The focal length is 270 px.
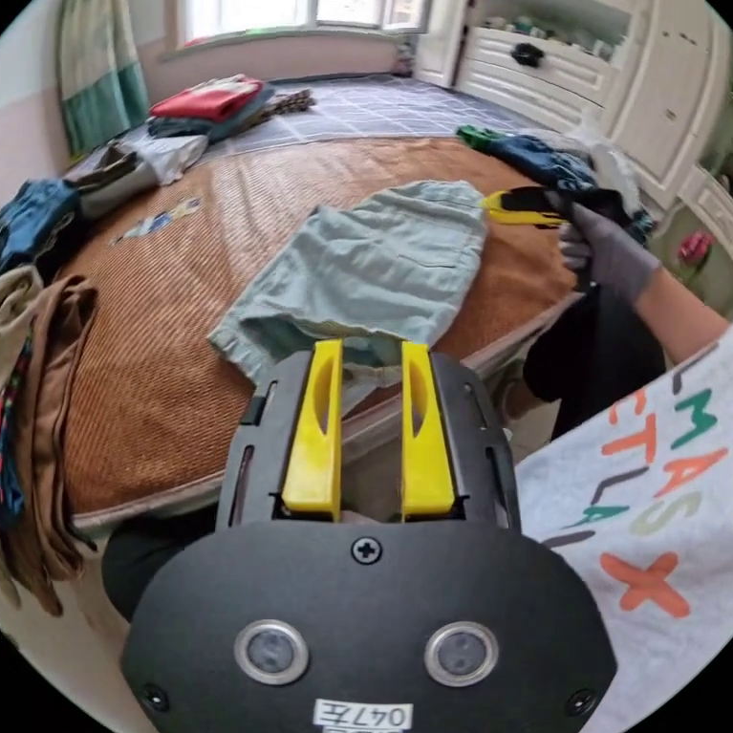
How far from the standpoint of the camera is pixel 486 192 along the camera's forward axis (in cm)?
51.4

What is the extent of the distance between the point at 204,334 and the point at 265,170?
1.590 feet

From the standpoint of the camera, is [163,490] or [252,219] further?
[252,219]

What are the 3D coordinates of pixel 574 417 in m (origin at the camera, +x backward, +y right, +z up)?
(-0.412, 0.391, -0.103)

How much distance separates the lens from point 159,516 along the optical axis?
0.750 ft

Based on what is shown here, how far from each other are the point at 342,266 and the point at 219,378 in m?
0.207

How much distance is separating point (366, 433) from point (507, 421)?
752 millimetres

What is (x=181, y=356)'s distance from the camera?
0.892 ft

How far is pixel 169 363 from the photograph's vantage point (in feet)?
0.870

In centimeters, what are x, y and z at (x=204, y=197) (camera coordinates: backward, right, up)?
(-44.3, -35.2, 35.5)

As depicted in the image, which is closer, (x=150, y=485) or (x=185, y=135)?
(x=150, y=485)

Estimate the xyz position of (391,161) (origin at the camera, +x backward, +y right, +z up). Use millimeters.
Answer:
(-573, 63, 531)

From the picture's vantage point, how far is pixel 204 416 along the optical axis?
0.253 m

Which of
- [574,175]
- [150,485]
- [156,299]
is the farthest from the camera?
[574,175]

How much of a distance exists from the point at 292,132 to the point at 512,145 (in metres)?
0.764

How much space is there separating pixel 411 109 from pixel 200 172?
114.7cm

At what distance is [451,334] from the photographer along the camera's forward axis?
335 millimetres

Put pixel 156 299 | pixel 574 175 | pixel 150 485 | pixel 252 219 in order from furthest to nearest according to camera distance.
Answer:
pixel 574 175 → pixel 252 219 → pixel 156 299 → pixel 150 485

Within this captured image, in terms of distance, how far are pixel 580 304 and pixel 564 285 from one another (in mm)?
72

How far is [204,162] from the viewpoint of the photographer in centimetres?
53.4

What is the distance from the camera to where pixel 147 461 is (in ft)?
0.732

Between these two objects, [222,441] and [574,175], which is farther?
[574,175]

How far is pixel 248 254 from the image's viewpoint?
1.180 feet
